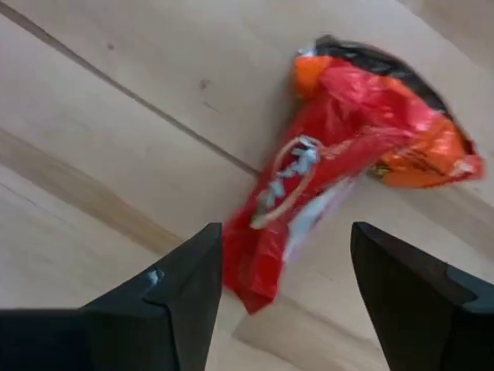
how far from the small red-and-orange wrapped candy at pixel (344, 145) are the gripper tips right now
34 mm.
